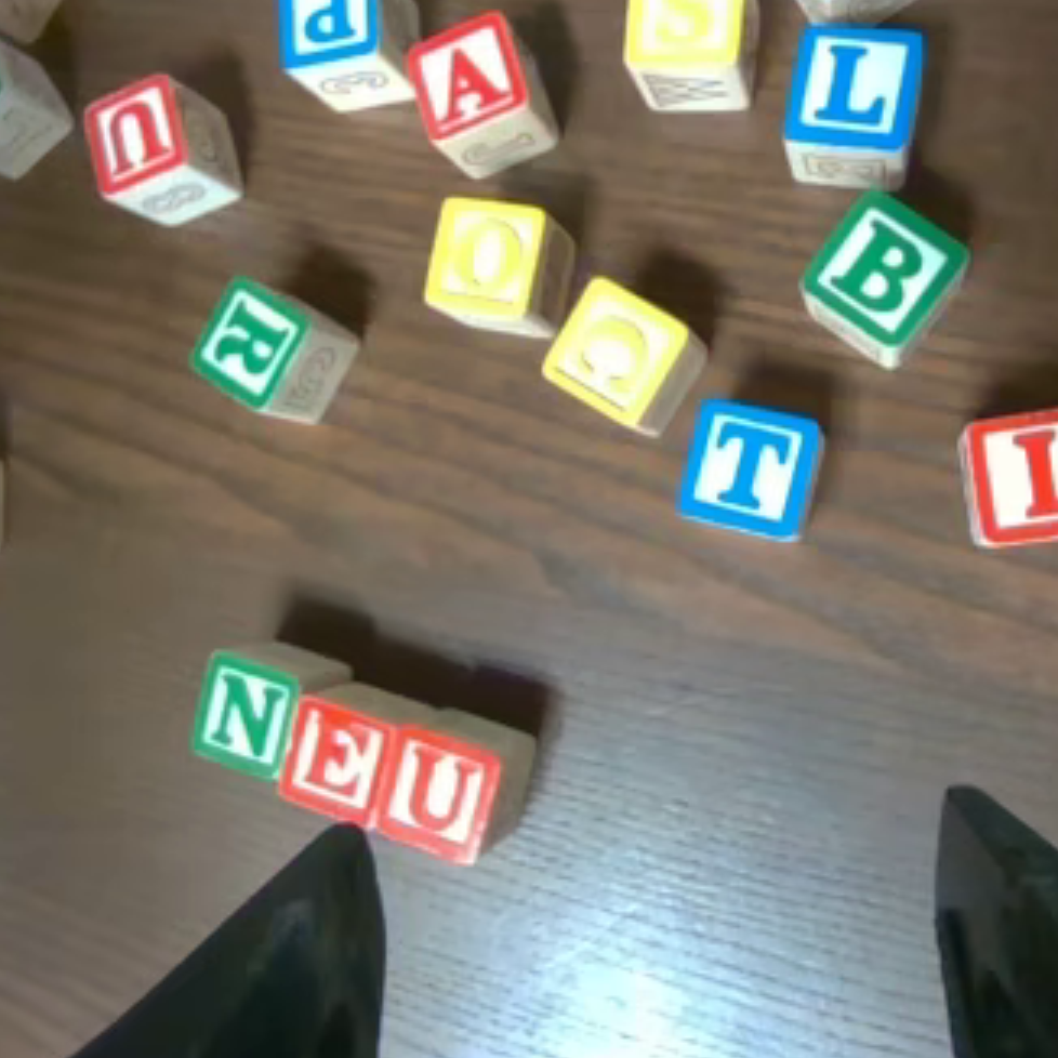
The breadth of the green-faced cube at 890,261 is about 0.031 meters.
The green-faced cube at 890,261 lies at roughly 0.253 meters from the camera.
